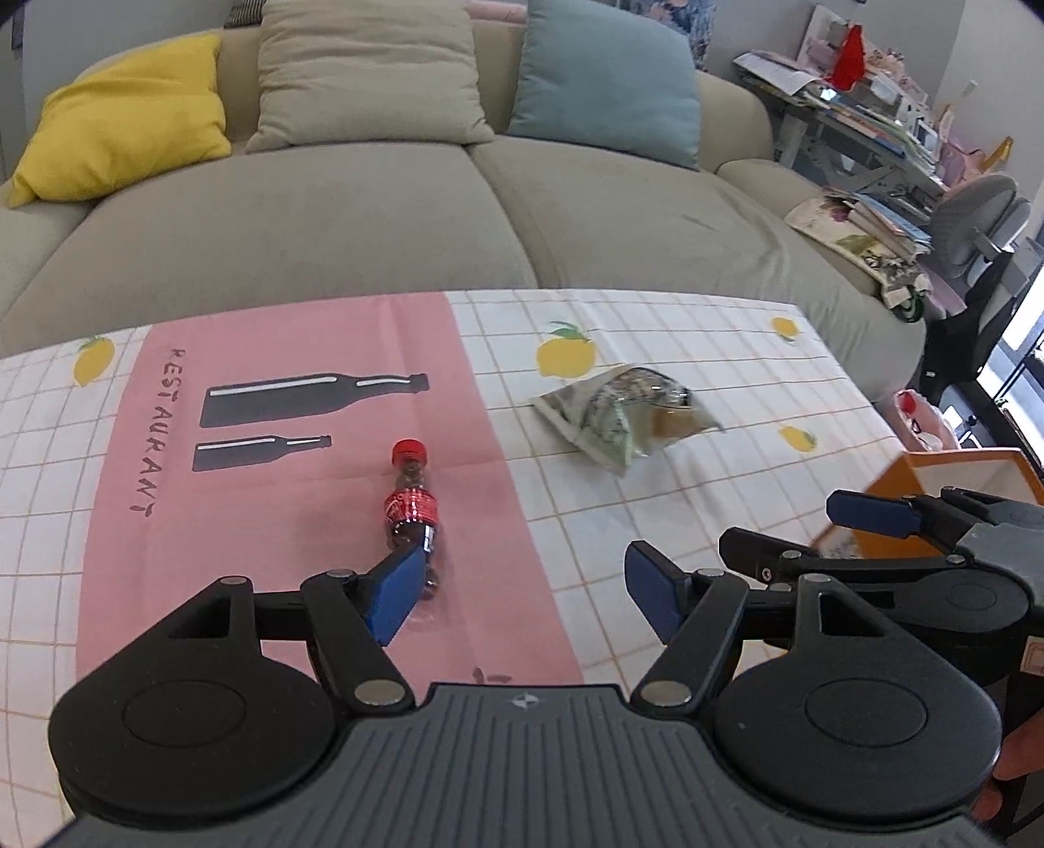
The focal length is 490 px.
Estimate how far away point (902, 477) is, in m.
0.239
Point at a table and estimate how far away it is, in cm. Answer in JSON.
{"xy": [652, 325], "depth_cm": 48.5}
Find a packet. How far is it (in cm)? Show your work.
Location: (620, 414)
Opposite edges: (568, 441), (684, 386)
Apparent span = sqrt((684 - 568)^2 + (441 - 386)^2) = 128 px
True span: about 8.6 cm
Depth = focal length * true span / apparent span = 490 * 8.6 / 128 = 32.9 cm
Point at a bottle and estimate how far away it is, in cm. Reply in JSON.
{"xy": [409, 505], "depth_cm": 26.0}
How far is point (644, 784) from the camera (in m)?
0.044
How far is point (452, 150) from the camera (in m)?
0.748
